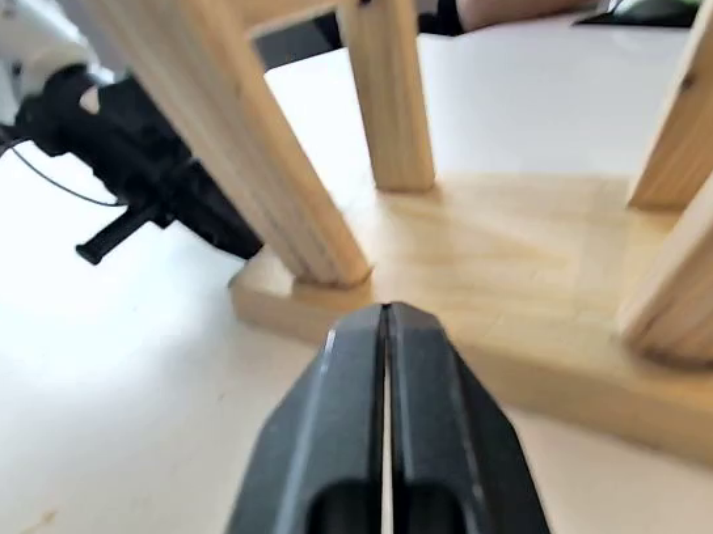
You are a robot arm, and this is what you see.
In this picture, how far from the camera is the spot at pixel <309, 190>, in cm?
15.7 cm
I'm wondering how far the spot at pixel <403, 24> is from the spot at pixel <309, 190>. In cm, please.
11.3 cm
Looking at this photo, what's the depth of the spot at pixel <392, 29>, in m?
0.210 m
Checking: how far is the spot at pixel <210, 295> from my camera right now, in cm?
23.9 cm
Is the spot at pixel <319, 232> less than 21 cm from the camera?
yes
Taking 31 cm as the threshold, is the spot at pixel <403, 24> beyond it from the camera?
no
